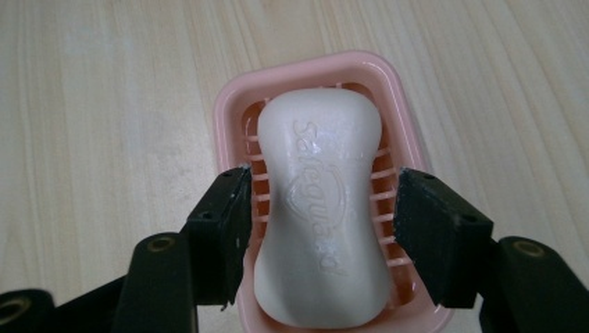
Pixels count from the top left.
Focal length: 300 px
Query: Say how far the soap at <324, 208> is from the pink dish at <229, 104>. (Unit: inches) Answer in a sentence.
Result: I'd say 2.5 in.
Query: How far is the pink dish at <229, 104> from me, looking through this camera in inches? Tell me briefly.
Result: Estimated at 5.1 in.
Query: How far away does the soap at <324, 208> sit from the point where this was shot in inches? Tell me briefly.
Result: Looks like 4.0 in.
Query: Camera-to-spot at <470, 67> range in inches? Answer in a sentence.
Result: It's about 6.2 in away.
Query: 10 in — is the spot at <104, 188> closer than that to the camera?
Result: yep
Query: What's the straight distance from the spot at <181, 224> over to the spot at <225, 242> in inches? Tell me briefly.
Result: roughly 3.9 in
